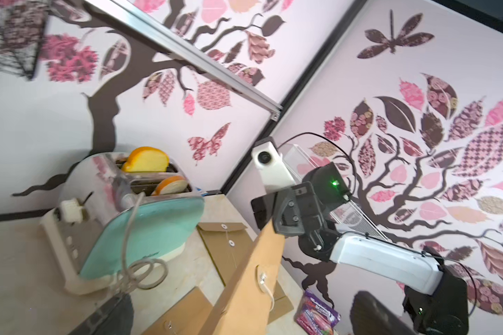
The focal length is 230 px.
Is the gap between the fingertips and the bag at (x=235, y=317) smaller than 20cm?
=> yes
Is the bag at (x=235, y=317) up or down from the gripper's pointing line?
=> down
